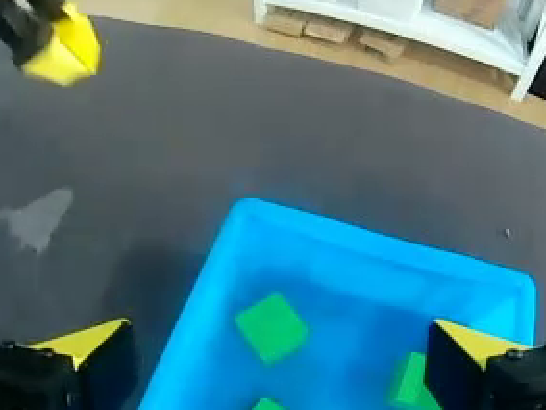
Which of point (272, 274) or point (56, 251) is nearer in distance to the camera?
point (272, 274)

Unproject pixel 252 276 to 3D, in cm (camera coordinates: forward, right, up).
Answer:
(25.6, -1.3, -4.5)

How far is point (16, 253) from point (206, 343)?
0.188 metres

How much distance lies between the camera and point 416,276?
20.3cm

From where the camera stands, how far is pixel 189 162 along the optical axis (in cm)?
32.0

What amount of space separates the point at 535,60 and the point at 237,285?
4.738 ft

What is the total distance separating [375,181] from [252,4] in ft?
5.333

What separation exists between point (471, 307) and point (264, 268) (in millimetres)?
130

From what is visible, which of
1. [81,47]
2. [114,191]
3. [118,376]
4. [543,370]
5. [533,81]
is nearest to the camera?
[543,370]

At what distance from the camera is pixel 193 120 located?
34.3cm

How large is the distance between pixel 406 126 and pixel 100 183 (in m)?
0.262

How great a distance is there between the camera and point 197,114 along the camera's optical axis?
13.63 inches

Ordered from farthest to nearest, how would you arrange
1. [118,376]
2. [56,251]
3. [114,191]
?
1. [114,191]
2. [56,251]
3. [118,376]

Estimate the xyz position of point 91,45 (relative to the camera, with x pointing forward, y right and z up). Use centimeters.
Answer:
(25.3, -13.1, 11.2)

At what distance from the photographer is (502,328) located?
18.9 centimetres

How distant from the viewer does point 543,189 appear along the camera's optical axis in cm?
29.4

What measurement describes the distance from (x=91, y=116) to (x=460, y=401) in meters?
0.369

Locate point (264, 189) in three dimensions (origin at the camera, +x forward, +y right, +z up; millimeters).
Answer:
(304, -7, 11)

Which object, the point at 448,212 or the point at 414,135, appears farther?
the point at 414,135

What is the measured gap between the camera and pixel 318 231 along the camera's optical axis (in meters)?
0.203

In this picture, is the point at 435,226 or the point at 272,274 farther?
the point at 435,226

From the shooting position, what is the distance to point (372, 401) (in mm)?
216

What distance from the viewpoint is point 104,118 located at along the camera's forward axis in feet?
1.149
